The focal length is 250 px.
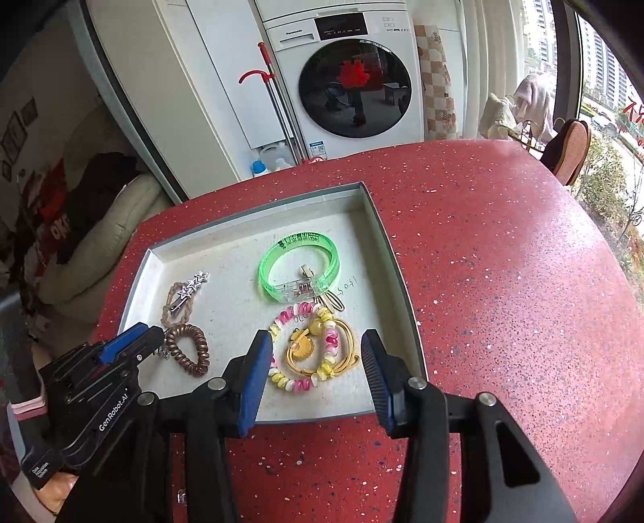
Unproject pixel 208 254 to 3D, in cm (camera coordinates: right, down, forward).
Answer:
(-13.2, -2.5, 28.6)

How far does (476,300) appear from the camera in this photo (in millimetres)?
176

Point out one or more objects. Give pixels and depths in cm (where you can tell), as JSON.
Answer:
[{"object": "speckled red table", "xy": [503, 302], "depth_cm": 16.6}, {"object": "yellow elastic tie", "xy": [346, 342]}]

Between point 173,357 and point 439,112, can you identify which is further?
point 439,112

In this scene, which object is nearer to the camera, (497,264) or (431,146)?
(497,264)

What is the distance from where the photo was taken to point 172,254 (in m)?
0.29

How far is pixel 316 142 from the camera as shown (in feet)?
3.46

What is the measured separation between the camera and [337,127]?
99.8cm

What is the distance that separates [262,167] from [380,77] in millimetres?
688

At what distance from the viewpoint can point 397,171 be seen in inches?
11.67

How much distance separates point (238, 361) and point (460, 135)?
1.47 meters

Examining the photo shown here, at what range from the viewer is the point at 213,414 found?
0.06 m

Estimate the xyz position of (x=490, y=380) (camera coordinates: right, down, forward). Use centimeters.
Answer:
(13.0, 7.8, 13.7)

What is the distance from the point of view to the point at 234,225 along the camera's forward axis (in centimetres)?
27.1

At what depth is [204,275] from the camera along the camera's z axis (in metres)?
0.26

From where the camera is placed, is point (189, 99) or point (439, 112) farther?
point (439, 112)

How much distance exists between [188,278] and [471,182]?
375mm

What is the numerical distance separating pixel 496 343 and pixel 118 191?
4.295 feet
